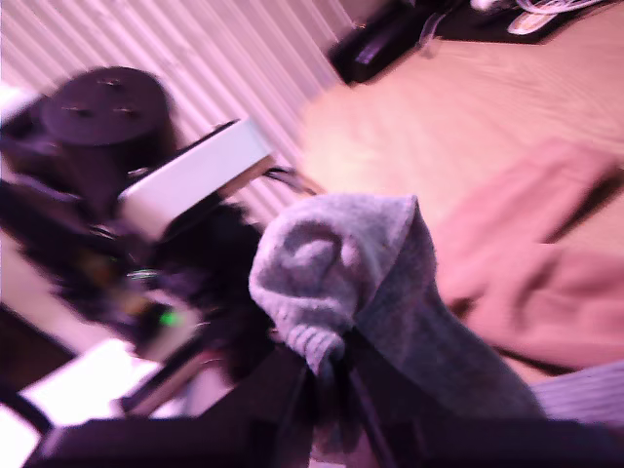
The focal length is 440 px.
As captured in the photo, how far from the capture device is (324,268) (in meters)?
0.109

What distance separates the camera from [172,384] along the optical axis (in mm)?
227

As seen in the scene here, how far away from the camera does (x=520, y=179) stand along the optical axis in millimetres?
305

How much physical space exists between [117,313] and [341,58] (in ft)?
1.833

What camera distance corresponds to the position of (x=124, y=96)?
0.226 m

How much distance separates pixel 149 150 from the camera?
215 millimetres

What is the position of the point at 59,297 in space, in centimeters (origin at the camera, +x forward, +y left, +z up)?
(46.7, 27.2, -6.5)

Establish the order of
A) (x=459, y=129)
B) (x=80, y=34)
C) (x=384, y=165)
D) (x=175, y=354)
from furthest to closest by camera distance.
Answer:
(x=80, y=34) > (x=384, y=165) > (x=459, y=129) > (x=175, y=354)

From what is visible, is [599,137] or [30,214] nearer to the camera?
[599,137]

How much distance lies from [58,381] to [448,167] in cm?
62.3

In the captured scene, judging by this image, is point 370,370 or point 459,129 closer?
point 370,370

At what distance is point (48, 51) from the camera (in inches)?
36.23

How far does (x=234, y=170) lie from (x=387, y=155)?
0.329 meters

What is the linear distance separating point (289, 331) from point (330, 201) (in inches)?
1.46

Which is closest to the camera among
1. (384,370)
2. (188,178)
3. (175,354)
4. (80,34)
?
(384,370)

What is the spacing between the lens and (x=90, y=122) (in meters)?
0.214

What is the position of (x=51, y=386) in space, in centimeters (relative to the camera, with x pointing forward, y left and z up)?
(65.0, 39.3, -22.0)

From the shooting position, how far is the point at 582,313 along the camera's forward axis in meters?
0.220

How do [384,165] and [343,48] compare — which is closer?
[384,165]

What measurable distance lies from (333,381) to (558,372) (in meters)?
0.154

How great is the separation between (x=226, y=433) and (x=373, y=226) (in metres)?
0.071

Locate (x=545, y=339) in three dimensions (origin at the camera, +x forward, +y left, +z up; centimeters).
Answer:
(20.8, -10.6, -4.9)

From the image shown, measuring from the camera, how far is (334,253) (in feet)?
0.360
